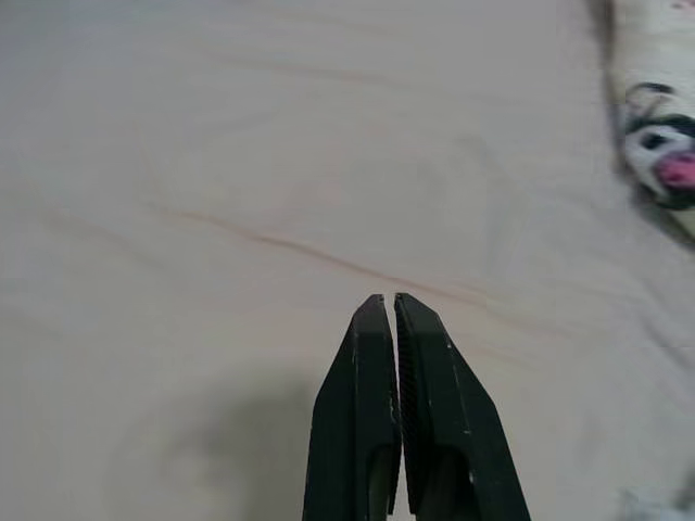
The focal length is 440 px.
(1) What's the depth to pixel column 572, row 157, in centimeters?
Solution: 47.5 centimeters.
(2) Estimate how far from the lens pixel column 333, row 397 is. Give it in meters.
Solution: 0.073 meters.
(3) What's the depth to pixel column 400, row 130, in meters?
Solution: 0.489 meters.
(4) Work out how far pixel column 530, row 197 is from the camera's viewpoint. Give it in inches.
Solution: 17.4 inches.
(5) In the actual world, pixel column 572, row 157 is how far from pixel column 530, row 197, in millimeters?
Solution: 82 millimeters.
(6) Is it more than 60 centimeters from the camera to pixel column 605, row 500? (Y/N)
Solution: N.
